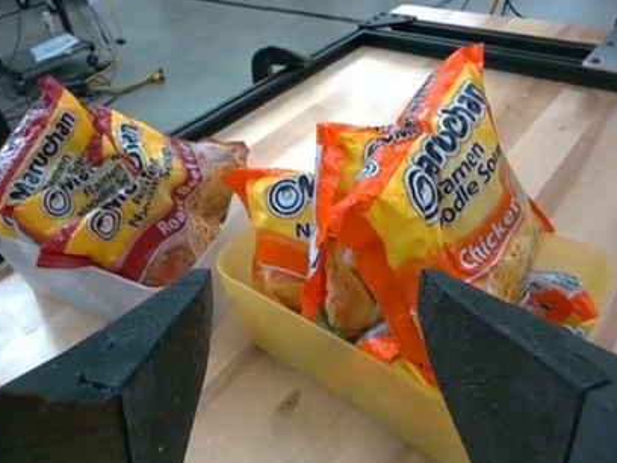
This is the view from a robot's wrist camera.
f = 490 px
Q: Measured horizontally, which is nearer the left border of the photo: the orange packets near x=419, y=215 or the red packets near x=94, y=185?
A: the red packets
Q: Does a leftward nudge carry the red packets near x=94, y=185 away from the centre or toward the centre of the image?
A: away from the centre
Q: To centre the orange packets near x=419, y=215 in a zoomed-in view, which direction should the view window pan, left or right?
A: right
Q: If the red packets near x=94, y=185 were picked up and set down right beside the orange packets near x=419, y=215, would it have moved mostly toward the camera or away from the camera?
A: toward the camera
